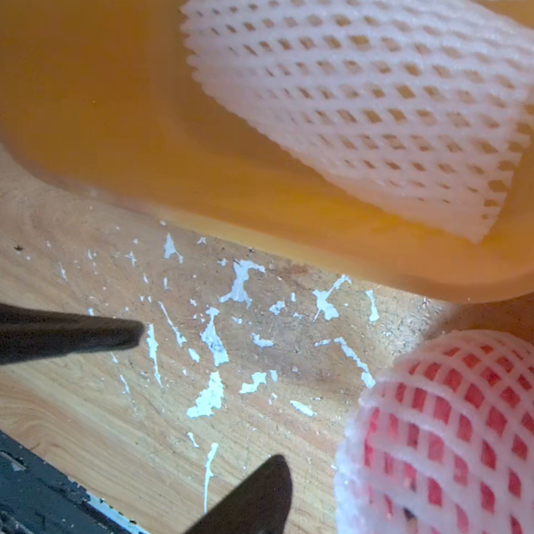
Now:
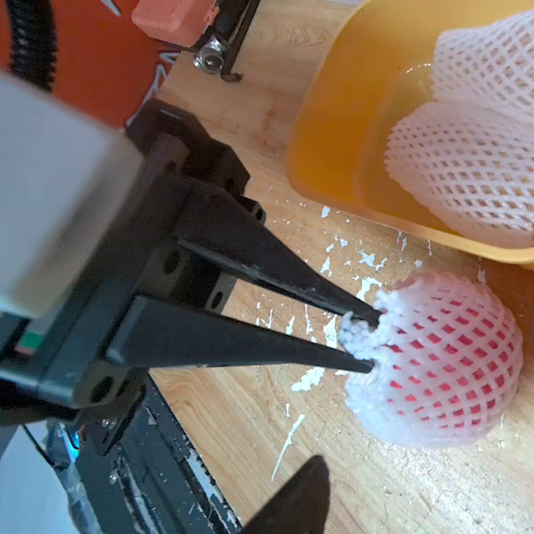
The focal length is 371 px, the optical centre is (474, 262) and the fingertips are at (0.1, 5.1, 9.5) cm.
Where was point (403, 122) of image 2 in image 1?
out of view
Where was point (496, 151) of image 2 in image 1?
[398, 64]
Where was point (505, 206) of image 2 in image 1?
[433, 170]
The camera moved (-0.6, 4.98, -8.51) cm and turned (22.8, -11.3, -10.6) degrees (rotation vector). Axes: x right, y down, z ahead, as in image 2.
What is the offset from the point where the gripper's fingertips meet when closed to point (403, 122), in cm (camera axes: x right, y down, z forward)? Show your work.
Match in image 1: out of view, so can't triangulate
Estimated depth: about 26.5 cm
Right of the camera: about -5.1 cm
Down from the camera: about -9.3 cm
From the fingertips = (right, down, depth) - fingertips = (-5.1, -9.3, 26.5) - (0.1, 5.1, 9.5) = (-5.2, -14.4, 17.0) cm
Between the fingers? no
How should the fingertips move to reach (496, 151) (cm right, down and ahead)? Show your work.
Match in image 1: (398, 64)
Lens distortion: small
Without the rotation = (398, 64) rotated by (-22.8, 11.3, 10.6) degrees = (497, 226)
Parallax in y = 226 - 151 = 75 px
Pixels from centre = 226 - 262 = -36 px
Depth = (focal length * move down - pixels from centre * move ahead) / parallax = (371 * 4.98 - (-36) * (-8.51)) / 75 = (1847.58 - 306.36) / 75 = 1541.22 / 75 = 20.5 cm
Right of the camera: about 1.3 cm
Down from the camera: about -5.7 cm
From the fingertips = (right, down, depth) - fingertips = (1.3, -5.7, 20.5) - (0.1, 5.1, 9.5) = (1.2, -10.8, 11.0) cm
Between the fingers? no
